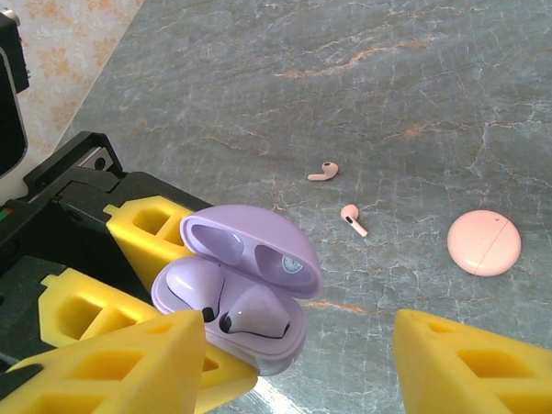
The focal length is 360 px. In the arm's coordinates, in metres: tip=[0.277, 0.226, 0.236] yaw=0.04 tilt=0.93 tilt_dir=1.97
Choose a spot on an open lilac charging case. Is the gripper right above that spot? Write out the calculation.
Open lilac charging case: at (241, 285)
Going straight down, the gripper lands at: (317, 327)
Error right in the picture ≈ -0.022 m
Error up in the picture ≈ 0.012 m
Picture right, in the arm's axes = (cos(yaw), sin(yaw)) = (cos(0.04), sin(0.04)) = (0.999, 0.040)
Picture up, in the arm's axes = (-sin(yaw), cos(yaw)) = (-0.040, 0.999)
Move = error right × picture right + error up × picture up = -0.022 × (0.999, 0.040) + 0.012 × (-0.040, 0.999) = (-0.022, 0.011) m
Goal = tip + move = (0.277, 0.226) + (-0.022, 0.011) = (0.255, 0.237) m
Distance to move = √((-0.022)² + 0.011²) = 0.025 m
Lined up (within 0.02 m)? 0.025 ≥ 0.02, so no
